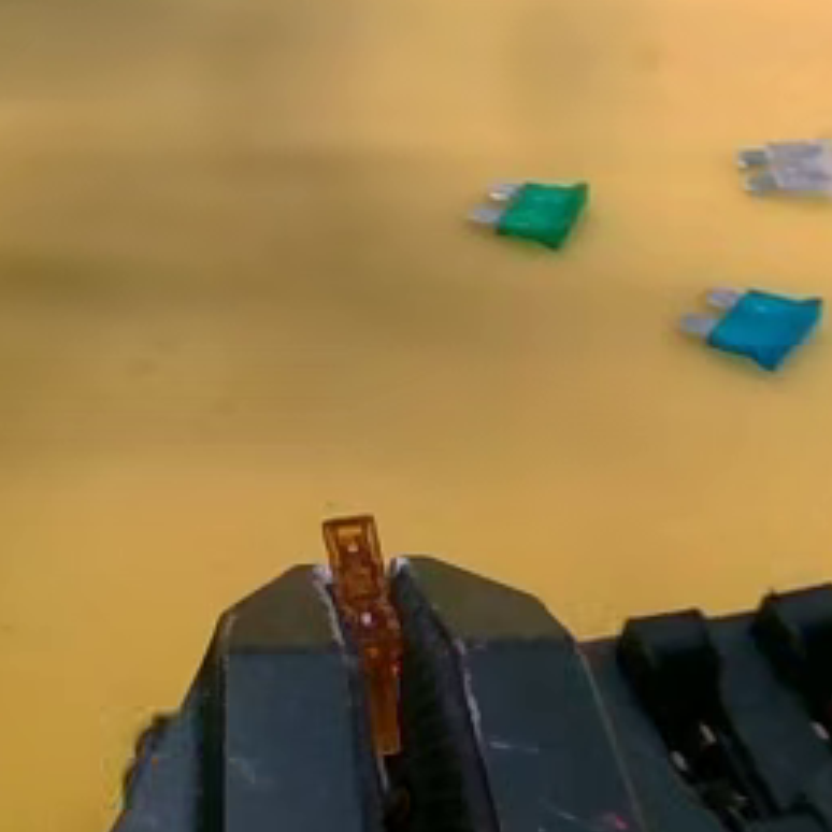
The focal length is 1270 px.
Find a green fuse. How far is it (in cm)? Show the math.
Location: (536, 211)
Endpoints: (472, 217), (578, 217)
Size in pixels = 578 − 472 = 106 px
Real size ≈ 2.1 cm
Distance from the camera = focal length × real size / size in pixels = 1270 × 2.1 / 106 = 25.2 cm
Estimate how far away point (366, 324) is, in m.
0.223
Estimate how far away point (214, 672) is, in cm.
7.9
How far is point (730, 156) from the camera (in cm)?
26.1
